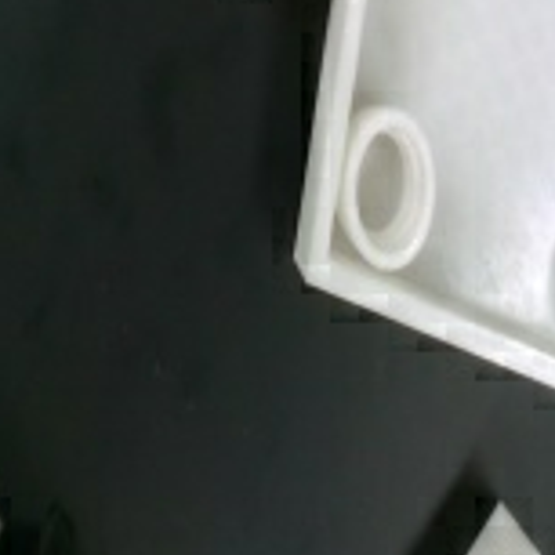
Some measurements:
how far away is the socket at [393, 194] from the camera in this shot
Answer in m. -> 0.219 metres.
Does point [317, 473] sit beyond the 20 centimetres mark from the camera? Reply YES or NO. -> YES.
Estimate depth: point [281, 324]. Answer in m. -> 0.232 metres.
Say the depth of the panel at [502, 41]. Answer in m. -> 0.228 metres.
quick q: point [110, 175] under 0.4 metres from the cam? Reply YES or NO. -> YES.
